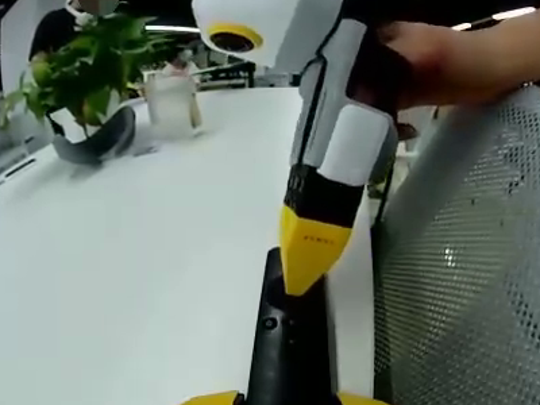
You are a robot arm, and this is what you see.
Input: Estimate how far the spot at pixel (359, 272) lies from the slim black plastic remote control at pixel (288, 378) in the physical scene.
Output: 109 millimeters
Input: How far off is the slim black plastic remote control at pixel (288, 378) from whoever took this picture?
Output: 103 millimeters
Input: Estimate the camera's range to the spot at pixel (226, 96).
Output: 1100 millimeters
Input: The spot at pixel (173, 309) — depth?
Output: 169 millimeters
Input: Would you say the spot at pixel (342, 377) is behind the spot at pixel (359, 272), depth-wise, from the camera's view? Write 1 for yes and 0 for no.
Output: 0
